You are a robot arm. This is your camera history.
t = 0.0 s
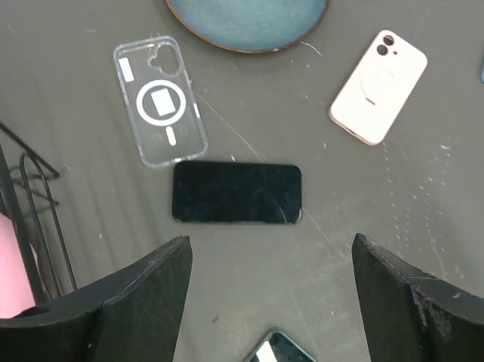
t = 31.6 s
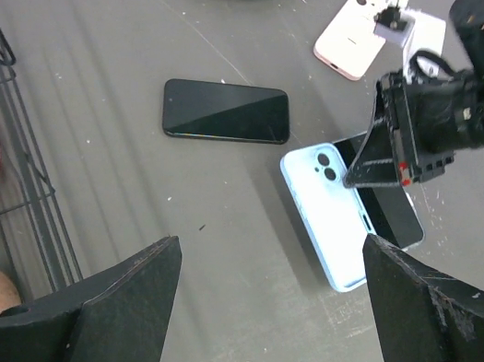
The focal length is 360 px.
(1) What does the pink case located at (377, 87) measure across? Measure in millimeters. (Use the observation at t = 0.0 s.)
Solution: 78 millimetres
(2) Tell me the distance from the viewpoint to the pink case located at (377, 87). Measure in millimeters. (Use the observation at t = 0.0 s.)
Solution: 455 millimetres
